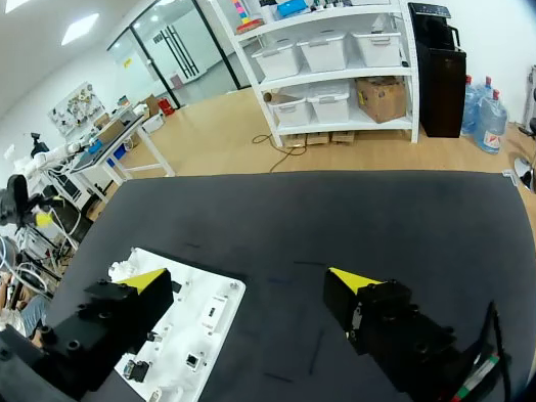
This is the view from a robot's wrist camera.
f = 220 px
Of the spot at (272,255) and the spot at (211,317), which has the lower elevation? spot at (272,255)
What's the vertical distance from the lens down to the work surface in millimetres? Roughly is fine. 267
